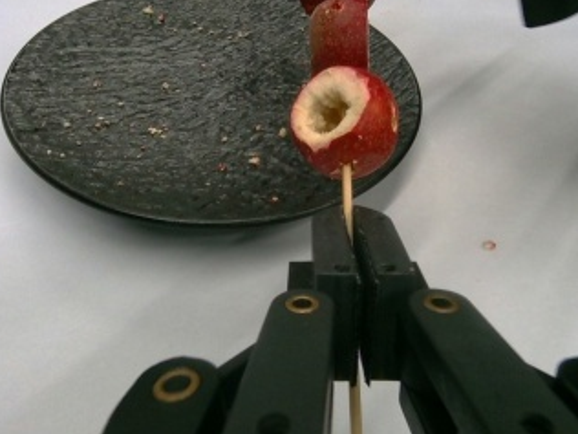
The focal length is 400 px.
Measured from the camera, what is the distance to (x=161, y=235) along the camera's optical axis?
0.173 m

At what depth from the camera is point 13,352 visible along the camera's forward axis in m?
0.140

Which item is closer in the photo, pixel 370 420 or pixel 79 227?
pixel 370 420

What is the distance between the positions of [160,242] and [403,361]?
0.409 ft

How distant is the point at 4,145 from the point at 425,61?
260 mm

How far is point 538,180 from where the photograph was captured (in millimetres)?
210

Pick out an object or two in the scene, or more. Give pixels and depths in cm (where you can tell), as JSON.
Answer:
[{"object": "stick", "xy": [344, 193]}, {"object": "hollowed red fruit", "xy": [344, 121], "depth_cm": 9.2}]

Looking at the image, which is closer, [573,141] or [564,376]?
[564,376]

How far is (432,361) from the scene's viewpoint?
0.194 ft

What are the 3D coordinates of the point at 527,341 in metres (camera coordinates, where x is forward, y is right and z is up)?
(0.153, 0.095, -0.050)

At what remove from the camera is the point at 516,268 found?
0.174m

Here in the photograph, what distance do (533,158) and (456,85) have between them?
2.90 inches

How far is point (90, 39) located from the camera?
0.228 m

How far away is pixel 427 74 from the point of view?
26.7 cm

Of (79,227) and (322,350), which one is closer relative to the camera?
(322,350)

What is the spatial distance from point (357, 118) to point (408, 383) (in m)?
0.056

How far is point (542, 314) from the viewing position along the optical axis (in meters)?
0.161

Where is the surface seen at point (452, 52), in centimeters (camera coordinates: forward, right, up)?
(28.8, 12.1, 12.2)
